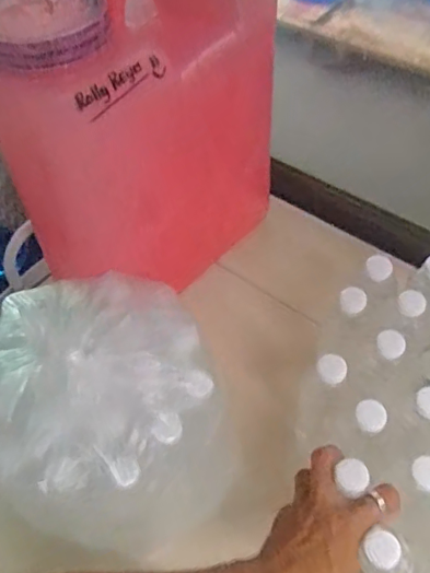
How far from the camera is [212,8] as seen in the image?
0.640m

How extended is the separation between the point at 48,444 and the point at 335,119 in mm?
1716

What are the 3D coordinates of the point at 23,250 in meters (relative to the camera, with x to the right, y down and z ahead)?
(-0.299, -0.056, 0.951)

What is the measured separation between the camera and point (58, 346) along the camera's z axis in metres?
0.563

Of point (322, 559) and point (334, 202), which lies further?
point (334, 202)

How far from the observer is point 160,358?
56.9 cm

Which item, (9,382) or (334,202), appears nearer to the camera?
(9,382)

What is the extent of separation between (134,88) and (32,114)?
0.314ft

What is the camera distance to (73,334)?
1.879 feet

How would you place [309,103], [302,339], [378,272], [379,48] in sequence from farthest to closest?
[379,48] > [309,103] > [302,339] > [378,272]

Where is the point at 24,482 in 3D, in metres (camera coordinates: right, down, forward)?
(-0.165, 0.169, 0.533)

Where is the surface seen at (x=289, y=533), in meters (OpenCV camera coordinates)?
(0.059, 0.198, 0.511)

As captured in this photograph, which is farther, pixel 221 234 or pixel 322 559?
pixel 221 234

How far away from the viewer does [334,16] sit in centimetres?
251.2

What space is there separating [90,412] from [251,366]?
324 mm

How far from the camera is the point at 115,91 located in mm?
551

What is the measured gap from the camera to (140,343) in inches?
22.39

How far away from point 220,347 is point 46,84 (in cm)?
42.5

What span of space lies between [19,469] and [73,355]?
0.349ft

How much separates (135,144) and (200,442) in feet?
0.968

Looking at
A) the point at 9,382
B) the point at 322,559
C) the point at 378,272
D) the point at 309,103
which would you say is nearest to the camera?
the point at 322,559

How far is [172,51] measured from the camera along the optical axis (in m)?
0.599

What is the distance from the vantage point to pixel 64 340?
0.567 metres
